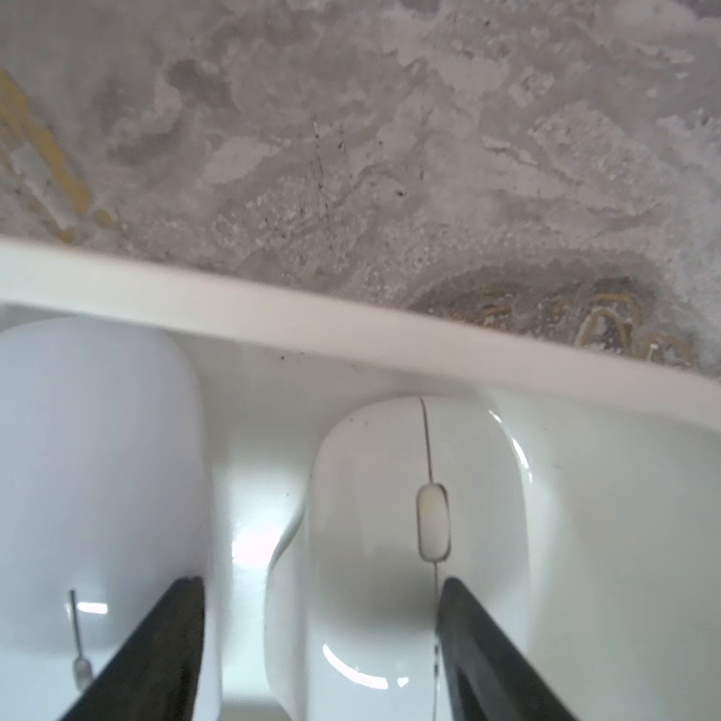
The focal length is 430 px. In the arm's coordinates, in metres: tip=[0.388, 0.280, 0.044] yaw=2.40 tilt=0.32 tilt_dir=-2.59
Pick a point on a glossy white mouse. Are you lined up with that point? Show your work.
Glossy white mouse: pixel (363, 495)
Going straight down, the gripper lands at: (324, 601)
Offset right in the picture ≈ 0.009 m
Offset up in the picture ≈ 0.022 m
Picture right, in the arm's axes = (cos(yaw), sin(yaw)) = (cos(2.40), sin(2.40)) = (-0.737, 0.675)
Picture up, in the arm's axes = (-sin(yaw), cos(yaw)) = (-0.675, -0.737)
Move = offset right × picture right + offset up × picture up = 0.009 × (-0.737, 0.675) + 0.022 × (-0.675, -0.737) = (-0.021, -0.010) m
New position = tip + move = (0.388, 0.280) + (-0.021, -0.010) = (0.367, 0.270) m
Distance to move = √((-0.021)² + (-0.010)²) = 0.023 m
Lined up (within 0.02 m)? 0.023 ≥ 0.02, so no
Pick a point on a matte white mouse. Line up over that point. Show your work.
Matte white mouse: pixel (74, 454)
Going straight down, the gripper lands at: (324, 601)
Offset right in the picture ≈ -0.051 m
Offset up in the picture ≈ 0.032 m
Picture right, in the arm's axes = (cos(yaw), sin(yaw)) = (cos(2.40), sin(2.40)) = (-0.737, 0.675)
Picture up, in the arm's axes = (-sin(yaw), cos(yaw)) = (-0.675, -0.737)
Move = offset right × picture right + offset up × picture up = -0.051 × (-0.737, 0.675) + 0.032 × (-0.675, -0.737) = (0.016, -0.058) m
New position = tip + move = (0.388, 0.280) + (0.016, -0.058) = (0.404, 0.222) m
Distance to move = √(0.016² + (-0.058)²) = 0.060 m
Already lined up (within 0.02 m)? 0.060 ≥ 0.02, so no
